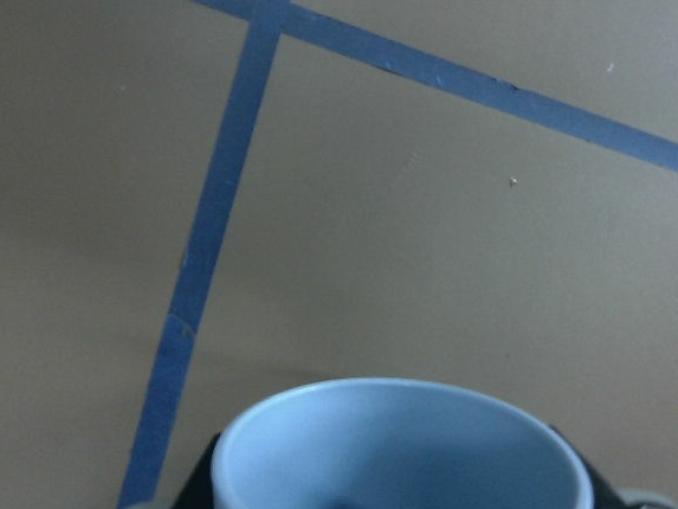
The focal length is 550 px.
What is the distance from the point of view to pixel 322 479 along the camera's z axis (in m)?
0.12

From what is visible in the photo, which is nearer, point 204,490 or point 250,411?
point 204,490

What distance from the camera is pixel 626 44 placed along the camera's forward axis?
18.4 cm

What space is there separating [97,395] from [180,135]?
8.2cm

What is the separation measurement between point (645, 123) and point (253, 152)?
0.439 feet

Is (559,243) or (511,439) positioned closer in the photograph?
(511,439)

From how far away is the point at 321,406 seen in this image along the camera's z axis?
14.3 centimetres

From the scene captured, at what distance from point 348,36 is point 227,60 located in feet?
0.13

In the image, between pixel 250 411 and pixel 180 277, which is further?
pixel 180 277

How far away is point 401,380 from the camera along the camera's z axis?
0.15 metres

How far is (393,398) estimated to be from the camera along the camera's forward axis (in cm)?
14.5

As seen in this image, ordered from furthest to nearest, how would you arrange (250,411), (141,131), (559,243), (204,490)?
1. (559,243)
2. (141,131)
3. (250,411)
4. (204,490)

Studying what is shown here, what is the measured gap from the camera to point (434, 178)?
176 millimetres

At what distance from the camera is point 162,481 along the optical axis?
6.61 inches

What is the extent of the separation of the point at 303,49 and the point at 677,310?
0.16m

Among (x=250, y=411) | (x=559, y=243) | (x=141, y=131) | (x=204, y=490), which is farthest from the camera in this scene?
(x=559, y=243)

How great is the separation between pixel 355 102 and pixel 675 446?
16.4 cm

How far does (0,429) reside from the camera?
0.527 feet

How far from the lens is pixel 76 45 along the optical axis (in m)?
0.16

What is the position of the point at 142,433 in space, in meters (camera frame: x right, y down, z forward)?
(-0.059, 0.054, 0.167)

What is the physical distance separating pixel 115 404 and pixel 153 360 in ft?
0.06

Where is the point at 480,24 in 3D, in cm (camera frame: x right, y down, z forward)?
(4.6, -7.5, 17.6)

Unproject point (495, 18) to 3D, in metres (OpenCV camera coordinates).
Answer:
(0.051, -0.077, 0.177)
